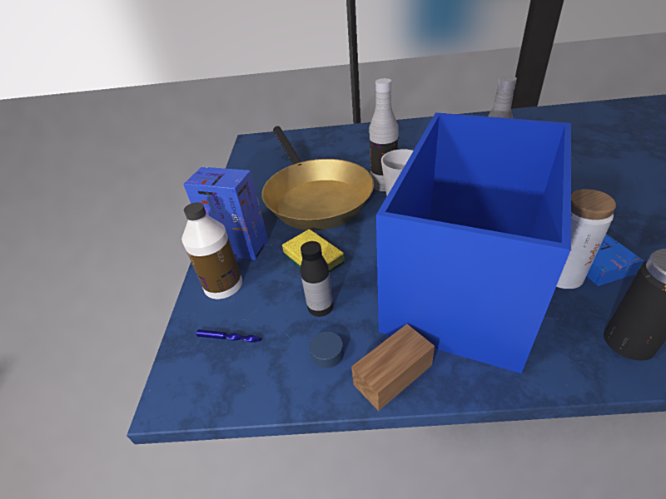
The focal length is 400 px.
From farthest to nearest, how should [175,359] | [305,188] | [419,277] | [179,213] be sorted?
[179,213]
[305,188]
[175,359]
[419,277]

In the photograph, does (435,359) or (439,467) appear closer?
(435,359)

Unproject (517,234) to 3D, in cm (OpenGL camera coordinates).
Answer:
(34.0, 2.8, -73.2)

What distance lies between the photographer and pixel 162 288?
2.043m

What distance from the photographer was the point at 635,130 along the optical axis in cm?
100.1

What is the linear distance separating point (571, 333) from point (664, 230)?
331 millimetres

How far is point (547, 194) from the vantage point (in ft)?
2.011

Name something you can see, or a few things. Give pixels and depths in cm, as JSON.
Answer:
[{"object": "jar", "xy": [586, 234], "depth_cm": 55.5}, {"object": "block", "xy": [392, 366], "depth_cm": 50.6}, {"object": "bottle", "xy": [382, 131], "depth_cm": 80.2}]

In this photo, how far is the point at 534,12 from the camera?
65.28 inches

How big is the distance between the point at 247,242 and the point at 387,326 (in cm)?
30.3

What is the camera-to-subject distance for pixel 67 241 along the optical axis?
7.980 feet

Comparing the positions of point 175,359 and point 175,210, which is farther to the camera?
point 175,210

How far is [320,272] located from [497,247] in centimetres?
25.0

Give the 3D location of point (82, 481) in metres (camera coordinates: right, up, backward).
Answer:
(-0.856, -0.793, -1.354)

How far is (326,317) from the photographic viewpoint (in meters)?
0.633

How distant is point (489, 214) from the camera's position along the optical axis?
2.396 ft

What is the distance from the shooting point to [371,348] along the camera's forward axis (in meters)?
0.582

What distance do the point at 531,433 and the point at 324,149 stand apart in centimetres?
116.4
